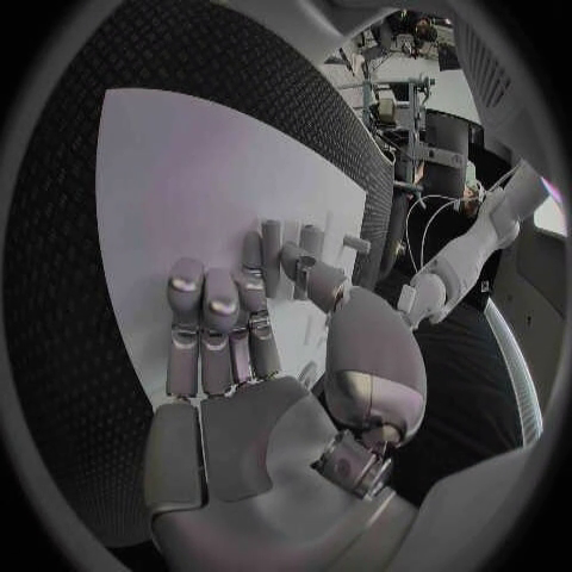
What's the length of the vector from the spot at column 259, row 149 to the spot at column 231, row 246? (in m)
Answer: Around 0.066 m.
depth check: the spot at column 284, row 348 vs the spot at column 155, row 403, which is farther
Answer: The spot at column 284, row 348 is the farther one.
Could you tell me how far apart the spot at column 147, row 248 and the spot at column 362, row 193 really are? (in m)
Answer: ~0.333 m
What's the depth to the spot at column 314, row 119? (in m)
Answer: 0.142 m, roughly.
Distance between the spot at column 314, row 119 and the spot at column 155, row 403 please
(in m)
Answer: My estimate is 0.276 m.
